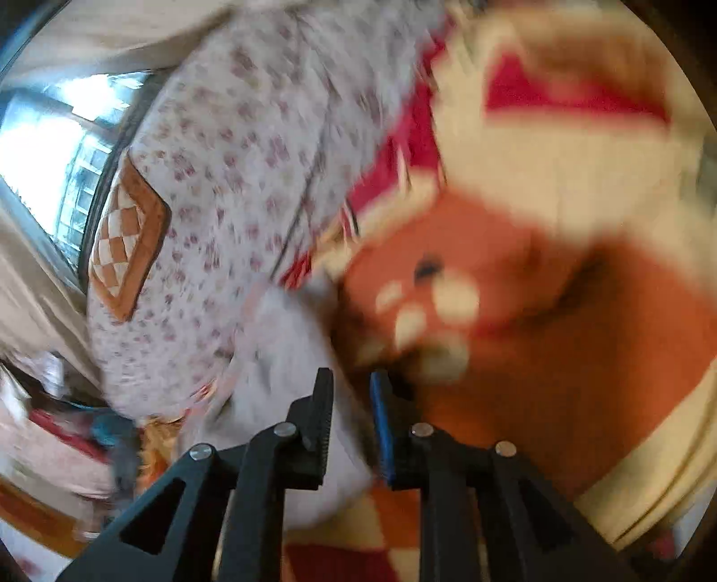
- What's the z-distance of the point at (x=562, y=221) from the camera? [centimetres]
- About 12.3 cm
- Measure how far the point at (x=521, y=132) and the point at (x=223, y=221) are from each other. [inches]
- About 21.2 in
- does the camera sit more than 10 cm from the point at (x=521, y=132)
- Yes
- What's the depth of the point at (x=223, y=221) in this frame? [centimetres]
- About 51.5 cm
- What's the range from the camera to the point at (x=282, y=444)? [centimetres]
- About 7.2 cm
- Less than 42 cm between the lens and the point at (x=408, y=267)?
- Yes
